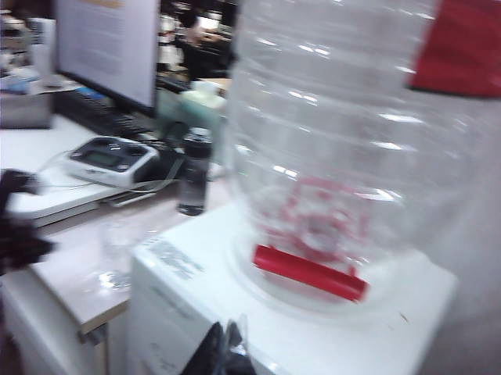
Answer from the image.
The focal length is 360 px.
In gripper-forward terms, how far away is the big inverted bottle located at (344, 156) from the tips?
Approx. 167 millimetres.
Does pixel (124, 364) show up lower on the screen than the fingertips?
Yes.
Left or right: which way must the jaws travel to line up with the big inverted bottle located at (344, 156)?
My answer: right.
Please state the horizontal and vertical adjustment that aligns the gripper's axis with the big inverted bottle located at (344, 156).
It's 70 millimetres right and 33 millimetres down in the gripper's frame.
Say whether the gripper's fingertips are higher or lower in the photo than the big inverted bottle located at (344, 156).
In the photo, the gripper's fingertips appear lower than the big inverted bottle located at (344, 156).
